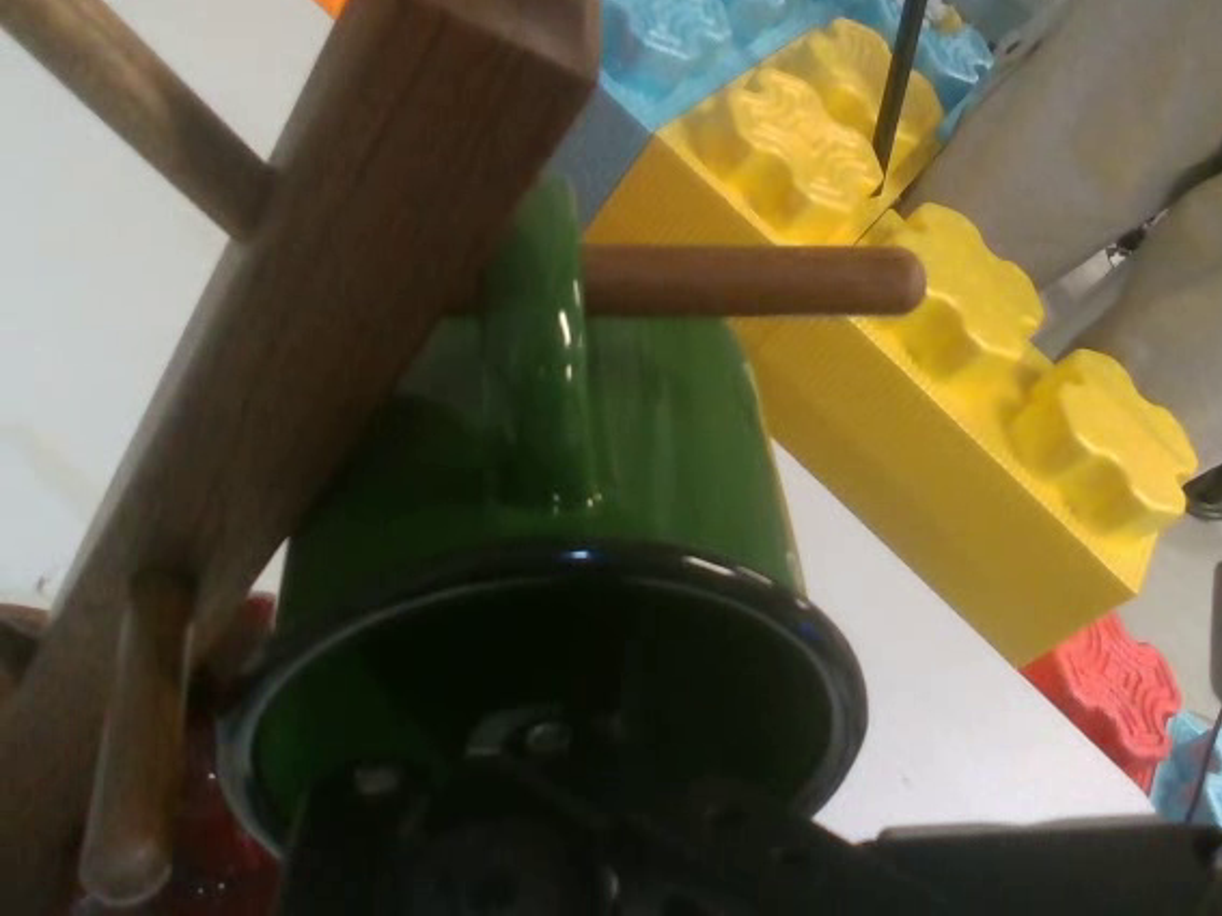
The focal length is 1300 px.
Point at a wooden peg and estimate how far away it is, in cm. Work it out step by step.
Position in the image: (755, 279)
Edge pixels: (585, 282), (925, 282)
Apparent size = 925 - 585 = 340 px
Actual size: about 4.4 cm
Depth = focal length * actual size / apparent size = 1300 * 4.4 / 340 = 16.8 cm
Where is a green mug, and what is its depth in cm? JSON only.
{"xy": [539, 526], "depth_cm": 16.0}
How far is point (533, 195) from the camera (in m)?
0.167
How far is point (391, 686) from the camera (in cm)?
21.1
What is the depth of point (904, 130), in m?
1.003
